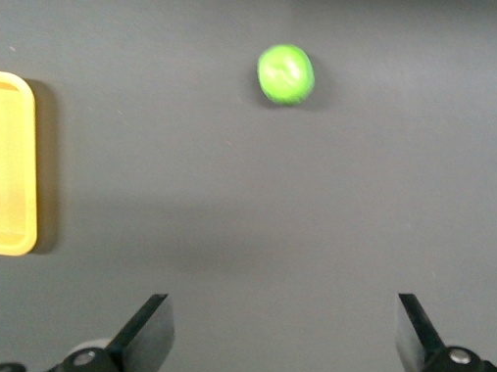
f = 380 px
Estimate the apple at [284, 73]'s real width, not how big it looks in the image. Report lengths in centimeters. No need to be exact. Leave out the unit. -> 7
Tell me the distance from the camera to the tray at [8, 164]. Report lengths in centimeters. No need to be exact. Leave out the unit. -> 56
Distance of the apple at [284, 73] from the lens? Report lengths in centimeters. No need to be exact. Leave out the unit. -> 46
